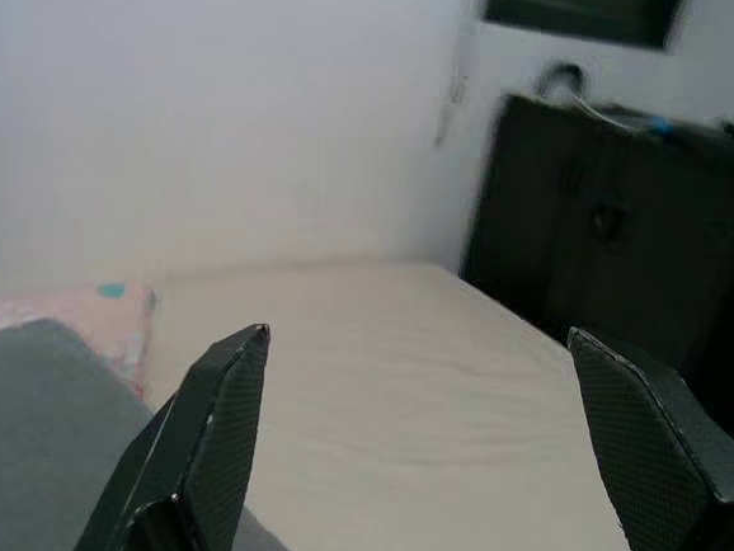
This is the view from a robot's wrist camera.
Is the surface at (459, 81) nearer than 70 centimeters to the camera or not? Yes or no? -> no
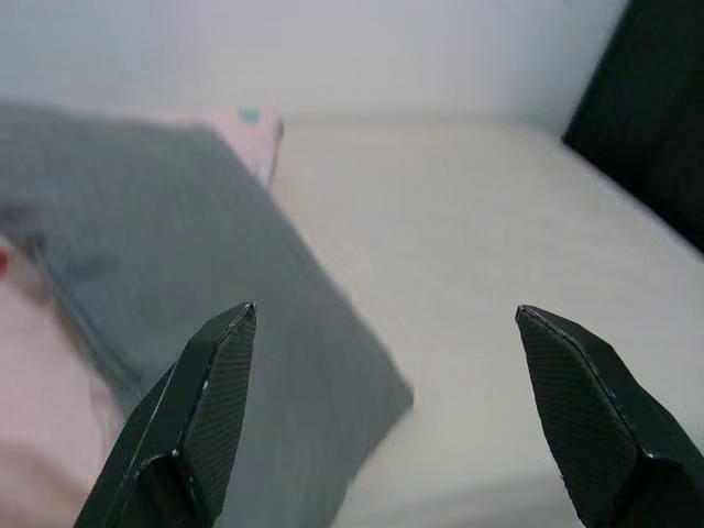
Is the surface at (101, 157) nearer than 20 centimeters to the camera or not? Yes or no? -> no
